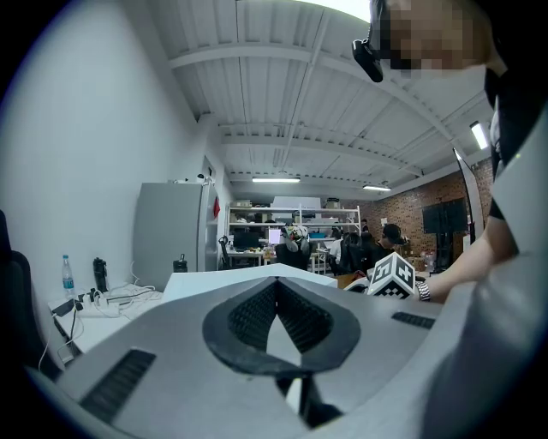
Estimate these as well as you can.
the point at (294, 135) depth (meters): 2.2
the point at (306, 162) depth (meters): 3.1
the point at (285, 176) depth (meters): 3.8
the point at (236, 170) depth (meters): 3.5
